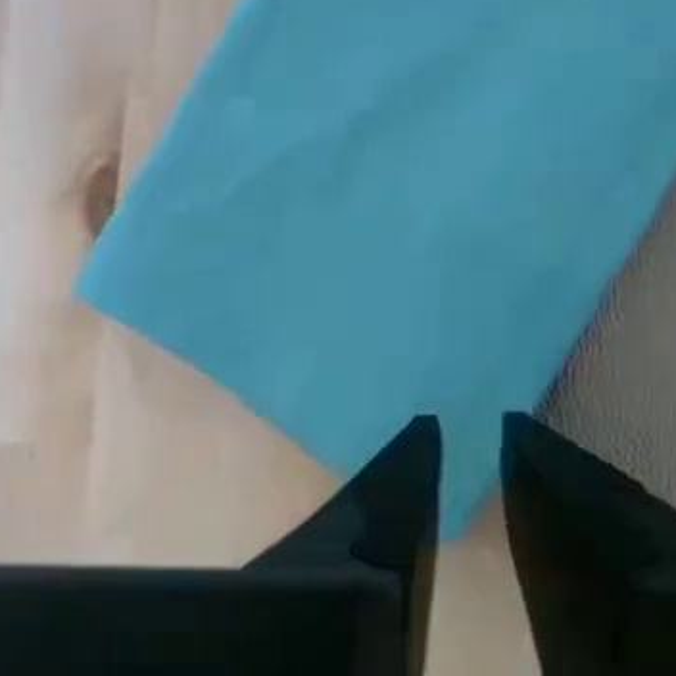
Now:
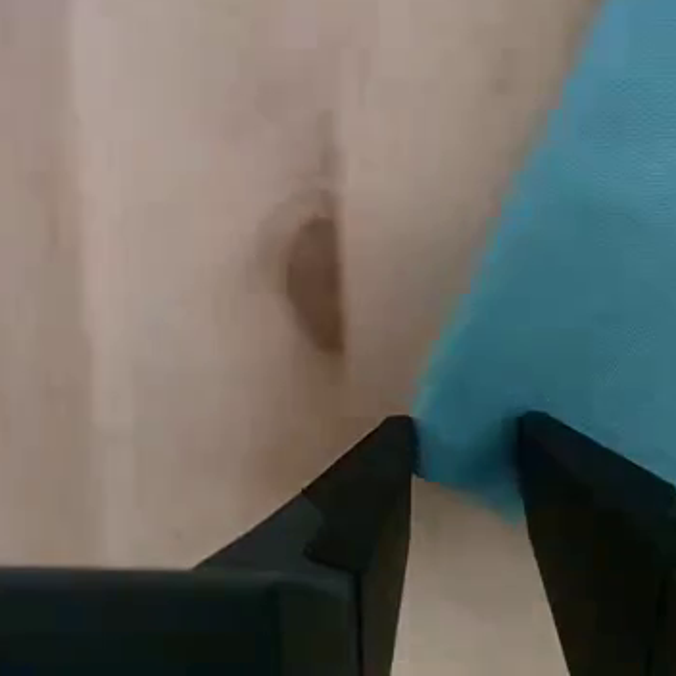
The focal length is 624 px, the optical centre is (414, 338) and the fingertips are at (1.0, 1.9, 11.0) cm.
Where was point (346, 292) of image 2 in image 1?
[116, 212]
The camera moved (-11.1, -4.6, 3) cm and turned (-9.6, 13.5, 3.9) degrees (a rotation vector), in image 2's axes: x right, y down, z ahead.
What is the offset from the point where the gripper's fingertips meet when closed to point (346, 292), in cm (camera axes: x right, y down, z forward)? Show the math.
In image 1: (116, 212)
Lens distortion: small
Without the rotation = (116, 212) rotated by (9.6, -13.5, -3.9) degrees = (-130, 97)
Disparity in x = -130 - 346 = -476 px
Pixels from centre = -130 - 414 = -544 px
Depth = (focal length * move right - pixels from centre * move ahead) / disparity = (624 * (-11.1) - (-544) * 3) / (-476) = (-6926.4 - (-1632)) / (-476) = -5294.4 / (-476) = 11.1 cm
Right of the camera = (x - centre x) * depth / focal length = (346 - 414) * 11.1 / 624 = -1.2 cm
Down from the camera = (y - centre y) * depth / focal length = (292 - 338) * 11.1 / 624 = -0.8 cm
From the fingertips = (right, down, depth) - fingertips = (-1.2, -0.8, 11.1) - (1.0, 1.9, 11.0) = (-2.2, -2.7, 0.1) cm
Between the fingers? no
